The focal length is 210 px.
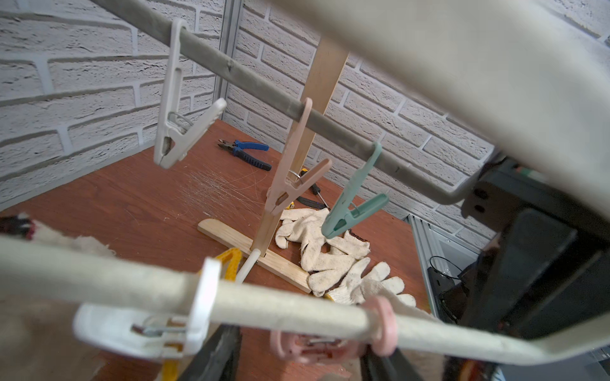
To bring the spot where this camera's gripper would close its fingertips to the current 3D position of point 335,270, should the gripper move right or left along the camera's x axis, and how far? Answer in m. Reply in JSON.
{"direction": "right", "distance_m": 0.067}

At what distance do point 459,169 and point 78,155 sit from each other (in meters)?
0.880

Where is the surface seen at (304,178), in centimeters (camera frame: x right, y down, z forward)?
(0.3, -1.3, 16.4)

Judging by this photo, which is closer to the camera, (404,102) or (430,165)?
(404,102)

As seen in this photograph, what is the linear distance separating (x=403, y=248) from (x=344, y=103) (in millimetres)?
410

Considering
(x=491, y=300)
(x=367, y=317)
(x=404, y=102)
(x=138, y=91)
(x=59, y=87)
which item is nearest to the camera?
(x=367, y=317)

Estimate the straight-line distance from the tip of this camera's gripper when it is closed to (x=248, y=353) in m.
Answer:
0.241

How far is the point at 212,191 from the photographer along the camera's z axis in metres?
0.452

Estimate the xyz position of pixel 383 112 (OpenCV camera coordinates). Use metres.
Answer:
(0.232, -0.219, 0.597)

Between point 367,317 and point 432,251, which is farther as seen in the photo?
point 432,251

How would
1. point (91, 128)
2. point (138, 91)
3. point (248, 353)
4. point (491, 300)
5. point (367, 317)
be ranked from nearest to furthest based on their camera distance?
point (367, 317) < point (491, 300) < point (248, 353) < point (91, 128) < point (138, 91)

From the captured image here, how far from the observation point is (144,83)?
0.440 metres

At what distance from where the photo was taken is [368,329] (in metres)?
0.066

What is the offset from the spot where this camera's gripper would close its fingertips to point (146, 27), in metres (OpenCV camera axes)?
(-0.073, -0.126, 0.006)

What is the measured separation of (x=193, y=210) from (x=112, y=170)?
16.2cm

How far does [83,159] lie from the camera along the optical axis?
0.385 metres

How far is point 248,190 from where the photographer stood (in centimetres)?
49.6

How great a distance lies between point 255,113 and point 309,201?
35.5 centimetres

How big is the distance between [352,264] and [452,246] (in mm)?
449

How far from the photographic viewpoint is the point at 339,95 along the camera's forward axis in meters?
0.609

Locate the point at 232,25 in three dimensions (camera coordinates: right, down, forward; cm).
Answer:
(-18.1, -43.0, 57.2)

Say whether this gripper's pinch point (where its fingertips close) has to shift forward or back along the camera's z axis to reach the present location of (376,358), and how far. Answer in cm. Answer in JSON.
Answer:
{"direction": "back", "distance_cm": 2.5}

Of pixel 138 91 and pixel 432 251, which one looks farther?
pixel 432 251

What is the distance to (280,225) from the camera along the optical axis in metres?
0.459

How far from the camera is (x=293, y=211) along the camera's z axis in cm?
49.6

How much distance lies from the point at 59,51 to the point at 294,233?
44.2cm

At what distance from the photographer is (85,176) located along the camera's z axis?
366mm
